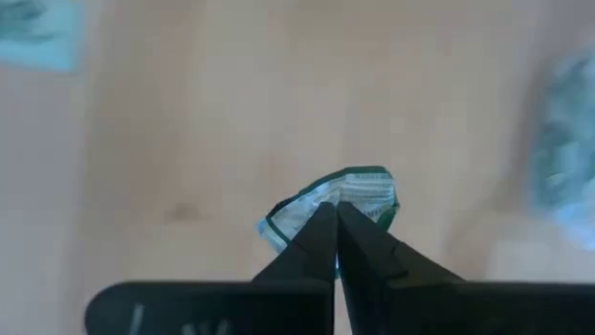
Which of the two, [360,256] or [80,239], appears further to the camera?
[80,239]

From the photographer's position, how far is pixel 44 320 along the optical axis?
158mm

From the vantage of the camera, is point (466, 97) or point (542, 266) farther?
point (542, 266)

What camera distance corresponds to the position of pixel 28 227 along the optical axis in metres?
0.153

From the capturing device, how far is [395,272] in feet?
0.196

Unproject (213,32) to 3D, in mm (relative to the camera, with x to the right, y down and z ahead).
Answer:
(-46, -74, 170)

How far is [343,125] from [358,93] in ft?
0.075

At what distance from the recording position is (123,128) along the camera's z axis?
0.161 m

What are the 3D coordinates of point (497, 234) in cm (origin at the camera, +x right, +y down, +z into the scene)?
(15.8, 5.3, 24.2)

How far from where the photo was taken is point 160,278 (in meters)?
0.173

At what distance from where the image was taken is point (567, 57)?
24.1 centimetres

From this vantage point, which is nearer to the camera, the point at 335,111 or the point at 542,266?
the point at 335,111

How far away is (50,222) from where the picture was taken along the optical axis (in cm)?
15.5

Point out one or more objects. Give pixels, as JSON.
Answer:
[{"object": "crumpled green-and-white Stevia sachet", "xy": [351, 194]}]

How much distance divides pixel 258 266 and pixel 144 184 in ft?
0.264

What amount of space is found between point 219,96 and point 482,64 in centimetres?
18.7

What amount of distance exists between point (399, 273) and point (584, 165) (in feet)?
0.823

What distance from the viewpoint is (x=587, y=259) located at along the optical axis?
27.5cm
